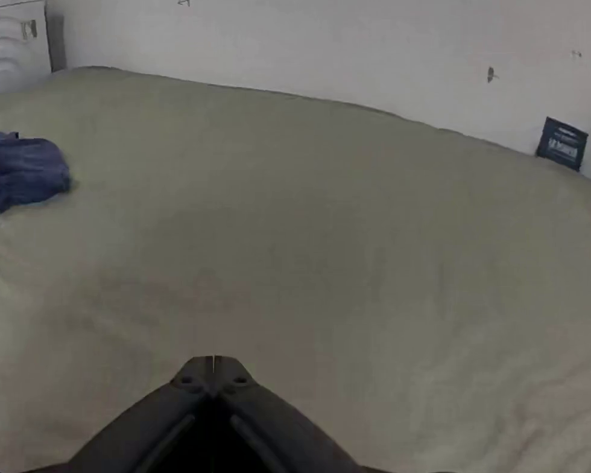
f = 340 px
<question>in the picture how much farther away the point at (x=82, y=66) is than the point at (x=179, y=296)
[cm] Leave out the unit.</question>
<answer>82.4</answer>
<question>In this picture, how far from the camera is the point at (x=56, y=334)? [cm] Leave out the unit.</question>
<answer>22.7</answer>
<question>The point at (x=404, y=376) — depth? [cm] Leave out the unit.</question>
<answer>26.4</answer>
